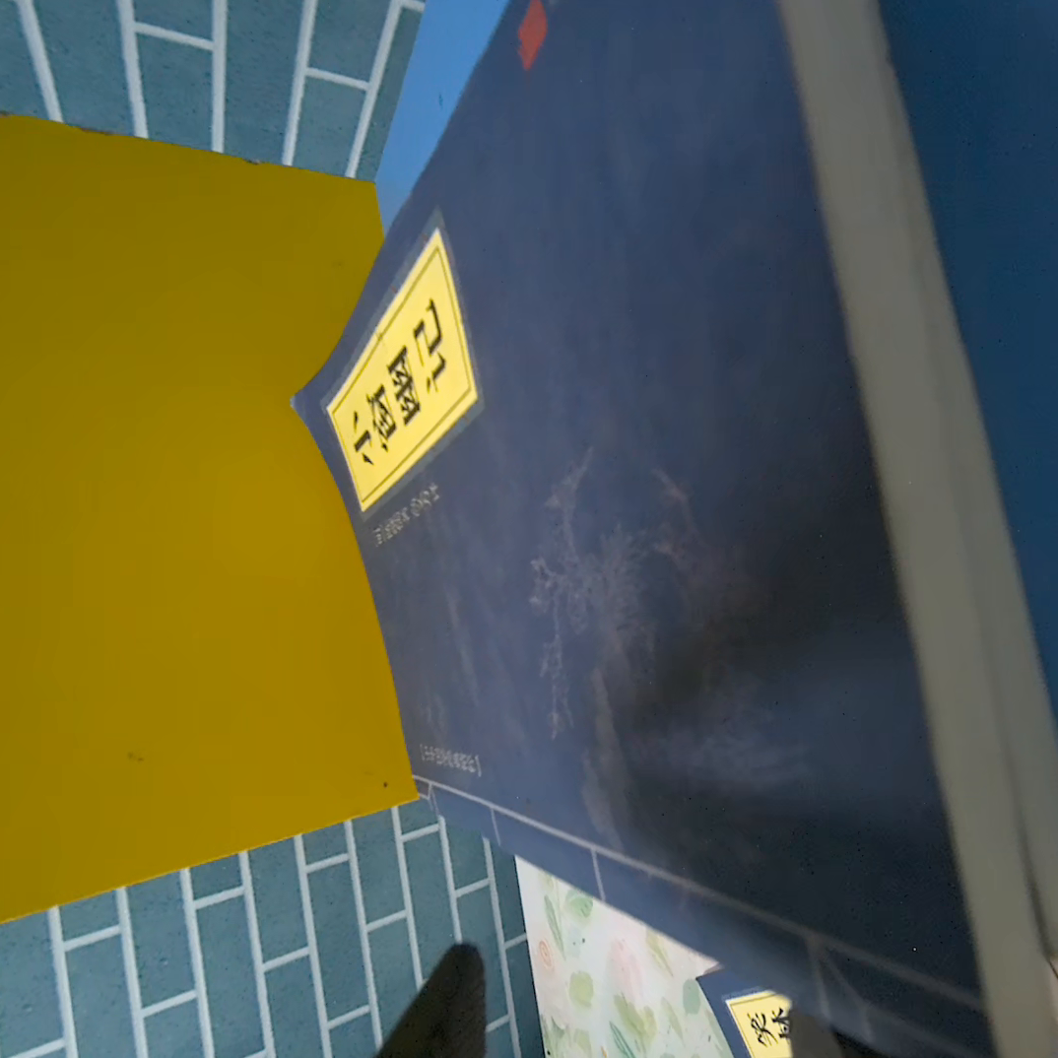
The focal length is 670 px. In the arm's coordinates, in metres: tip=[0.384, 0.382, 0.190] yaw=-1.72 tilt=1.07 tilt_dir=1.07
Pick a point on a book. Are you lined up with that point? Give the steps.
Book: pixel (638, 409)
Spot straight below the gripper: (684, 948)
Gap right in the image: about -0.003 m
Gap up in the image: about 0.073 m
Image right, in the arm's axes = (cos(yaw), sin(yaw)) = (cos(-1.72), sin(-1.72)) = (-0.149, -0.989)
Image up, in the arm's axes = (-sin(yaw), cos(yaw)) = (0.989, -0.149)
Move = gap right * image right + gap up * image up = -0.003 * (-0.149, -0.989) + 0.073 * (0.989, -0.149) = (0.073, -0.008) m
Goal = tip + move = (0.384, 0.382) + (0.073, -0.008) = (0.457, 0.374) m
Length of the move = sqrt(0.073^2 + (-0.008)^2) = 0.073 m
Lined up (within 0.02 m)? 0.073 >= 0.02, so no
